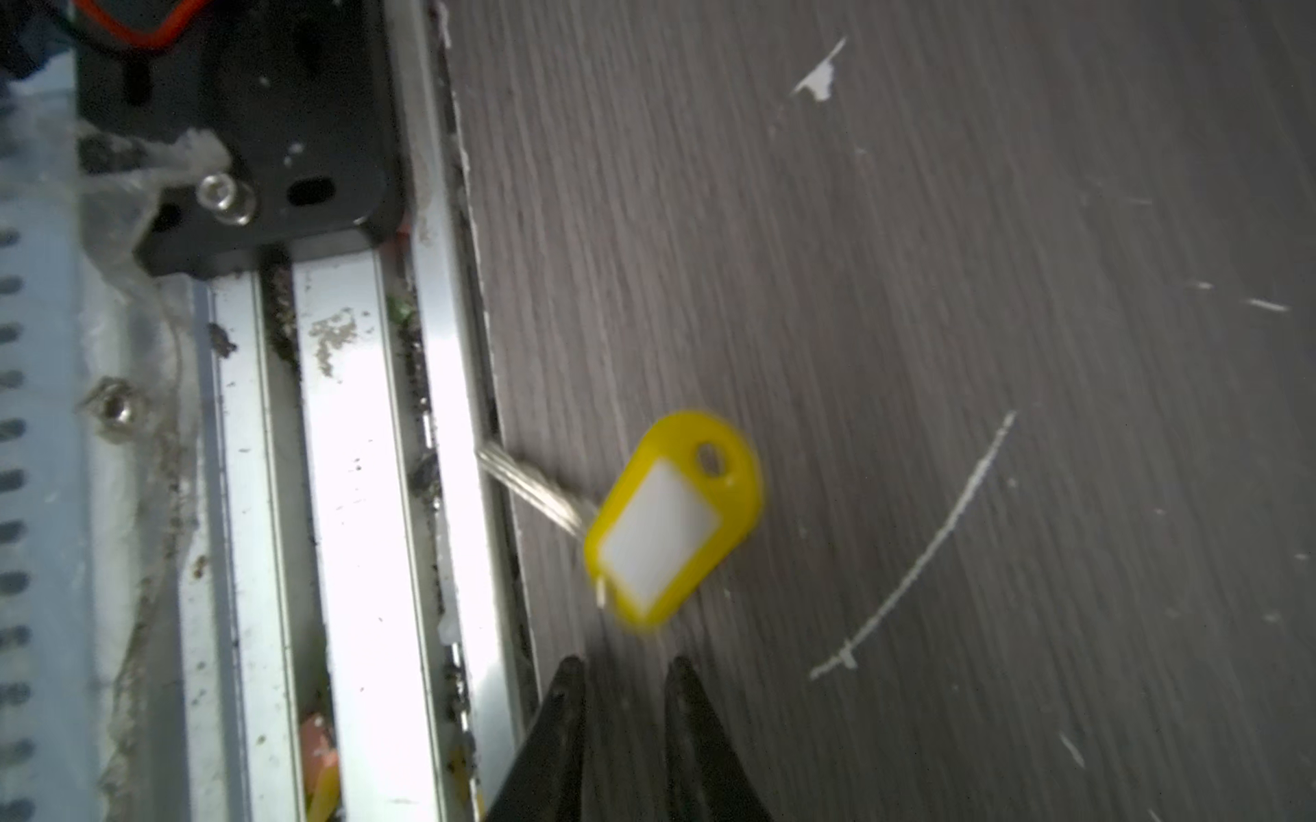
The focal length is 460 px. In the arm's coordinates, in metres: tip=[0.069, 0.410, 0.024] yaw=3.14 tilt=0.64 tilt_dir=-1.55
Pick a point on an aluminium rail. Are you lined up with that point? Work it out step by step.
Aluminium rail: pixel (357, 499)
Where the gripper would land if lowered straight down: (622, 659)
Gap right in the picture ≈ -0.062 m
Gap up in the picture ≈ 0.035 m
Picture right, in the arm's axes = (cos(yaw), sin(yaw)) = (cos(3.14), sin(3.14)) = (-1.000, 0.002)
Picture up, in the arm's axes = (-sin(yaw), cos(yaw)) = (-0.002, -1.000)
Move = gap right · picture right + gap up · picture up = -0.062 · (-1.000, 0.002) + 0.035 · (-0.002, -1.000) = (0.062, -0.035) m
Target = tip + move = (0.069, 0.410) + (0.062, -0.035) = (0.131, 0.375) m
Distance to move = √(0.062² + (-0.035)²) = 0.071 m
Lined up (within 0.02 m)? 0.071 ≥ 0.02, so no
